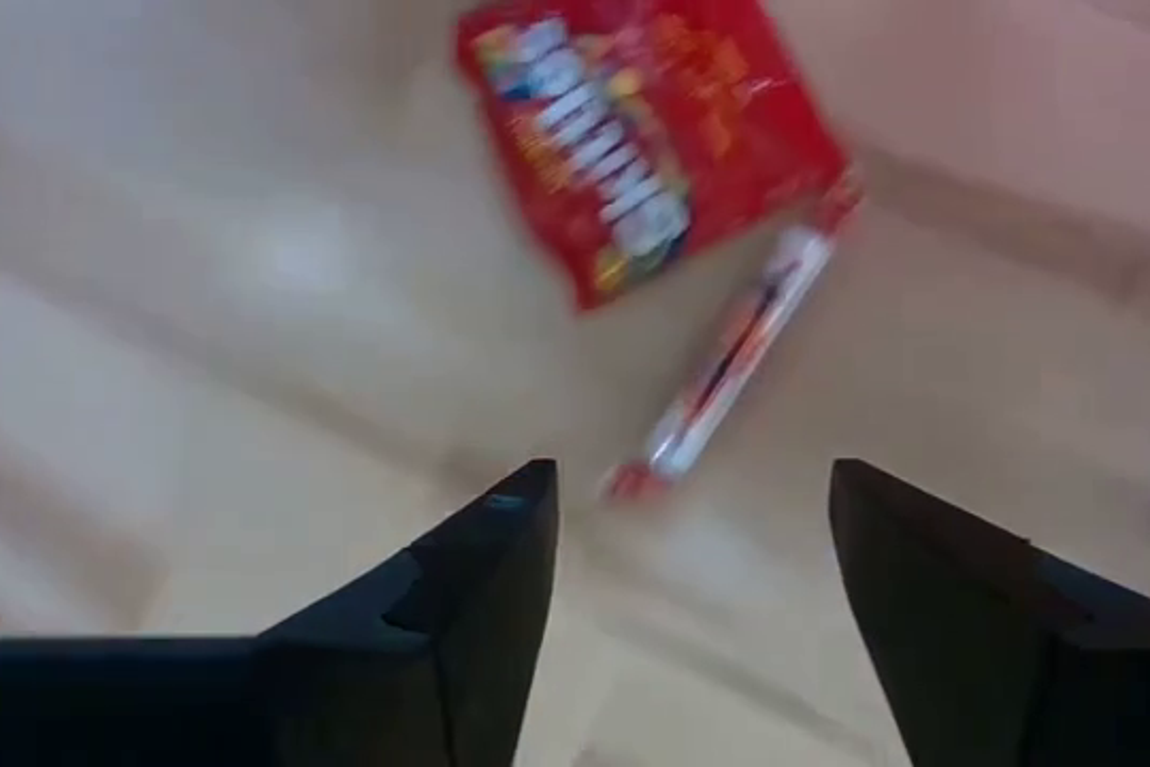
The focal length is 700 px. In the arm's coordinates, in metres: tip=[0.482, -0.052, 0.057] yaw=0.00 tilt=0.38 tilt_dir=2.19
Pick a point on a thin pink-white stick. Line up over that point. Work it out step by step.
Thin pink-white stick: pixel (731, 352)
Spot straight below the gripper: (749, 443)
Gap right in the image ≈ -0.005 m
Gap up in the image ≈ 0.022 m
Image right, in the arm's axes = (cos(yaw), sin(yaw)) = (cos(0.00), sin(0.00)) = (1.000, 0.000)
Image up, in the arm's axes = (-sin(yaw), cos(yaw)) = (0.000, 1.000)
Move = gap right × image right + gap up × image up = -0.005 × (1.000, 0.000) + 0.022 × (0.000, 1.000) = (-0.005, 0.022) m
New position = tip + move = (0.482, -0.052) + (-0.005, 0.022) = (0.477, -0.030) m
Length of the move = √((-0.005)² + 0.022²) = 0.023 m
Lined up to begin with (within 0.02 m)? 0.023 ≥ 0.02, so no
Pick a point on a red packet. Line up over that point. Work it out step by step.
Red packet: pixel (650, 139)
Spot straight below the gripper: (749, 443)
Gap right in the image ≈ -0.023 m
Gap up in the image ≈ 0.072 m
Image right, in the arm's axes = (cos(yaw), sin(yaw)) = (cos(0.00), sin(0.00)) = (1.000, 0.000)
Image up, in the arm's axes = (-sin(yaw), cos(yaw)) = (0.000, 1.000)
Move = gap right × image right + gap up × image up = -0.023 × (1.000, 0.000) + 0.072 × (0.000, 1.000) = (-0.023, 0.072) m
New position = tip + move = (0.482, -0.052) + (-0.023, 0.072) = (0.459, 0.020) m
Length of the move = √((-0.023)² + 0.072²) = 0.076 m
Lined up to begin with (within 0.02 m)? 0.076 ≥ 0.02, so no
